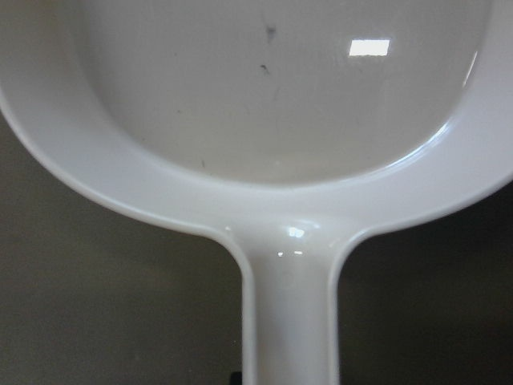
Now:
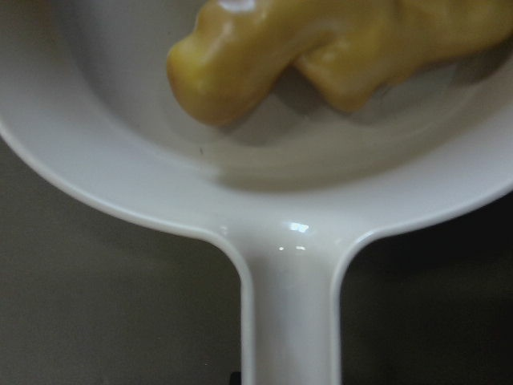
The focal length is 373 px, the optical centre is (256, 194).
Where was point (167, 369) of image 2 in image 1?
[200, 344]
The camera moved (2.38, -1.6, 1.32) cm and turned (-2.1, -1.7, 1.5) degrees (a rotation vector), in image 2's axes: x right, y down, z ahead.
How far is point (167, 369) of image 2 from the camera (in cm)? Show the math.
Match in image 1: (200, 344)
Lens distortion: small
Corrected for the turn = (200, 344) rotated by (2.1, 1.7, -1.5) degrees = (216, 329)
Disparity in x = 216 - 167 = 49 px
Pixels from centre = 216 - 256 = -40 px
Depth = (focal length × move right - pixels from centre × move ahead) / disparity = (373 × 2.38 - (-40) × 1.32) / 49 = (887.74 - (-52.8)) / 49 = 940.54 / 49 = 19.2 cm
